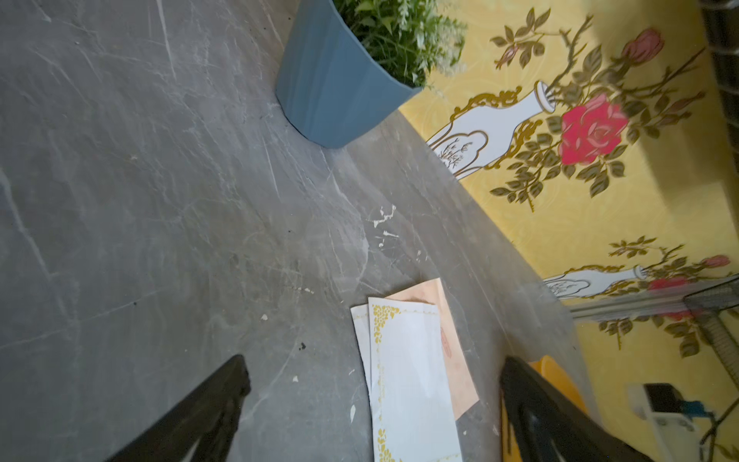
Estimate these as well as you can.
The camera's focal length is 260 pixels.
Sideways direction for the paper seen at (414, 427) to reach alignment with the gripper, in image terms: left.
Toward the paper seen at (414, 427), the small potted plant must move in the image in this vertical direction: down.
